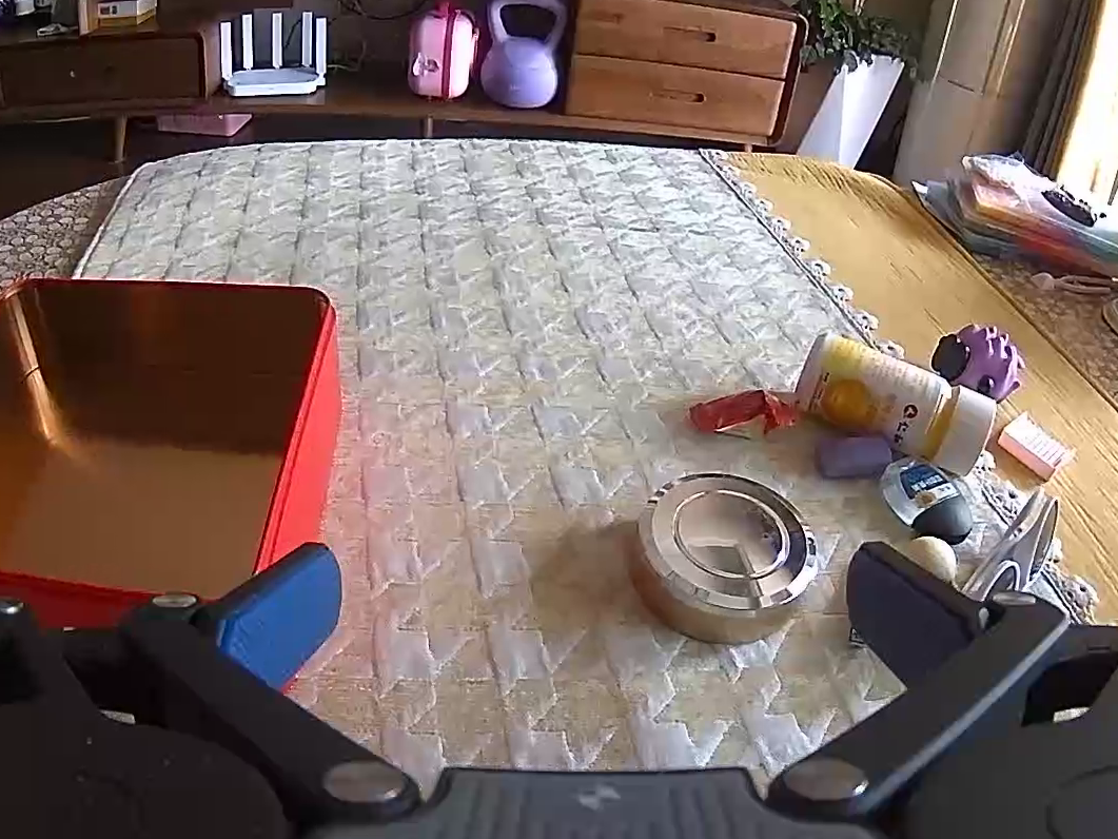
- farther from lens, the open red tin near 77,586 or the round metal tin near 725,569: The round metal tin
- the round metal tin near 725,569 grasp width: 7 cm
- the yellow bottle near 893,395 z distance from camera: 39 cm
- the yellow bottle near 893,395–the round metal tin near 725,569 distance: 15 cm
